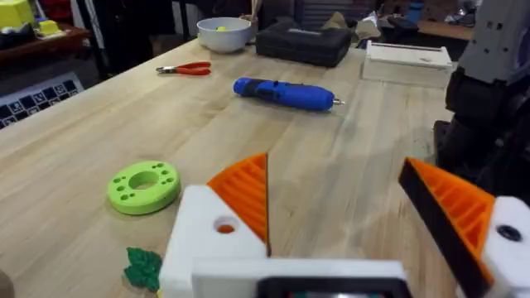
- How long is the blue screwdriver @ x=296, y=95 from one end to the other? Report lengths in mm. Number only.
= 230
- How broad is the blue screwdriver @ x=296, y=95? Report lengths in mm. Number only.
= 43
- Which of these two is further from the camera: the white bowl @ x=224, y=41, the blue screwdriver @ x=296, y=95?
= white bowl
